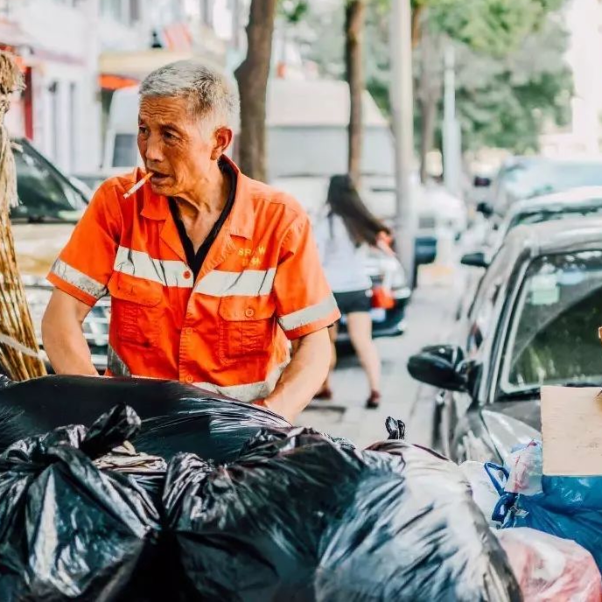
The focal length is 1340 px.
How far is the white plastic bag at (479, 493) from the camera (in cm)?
290.0
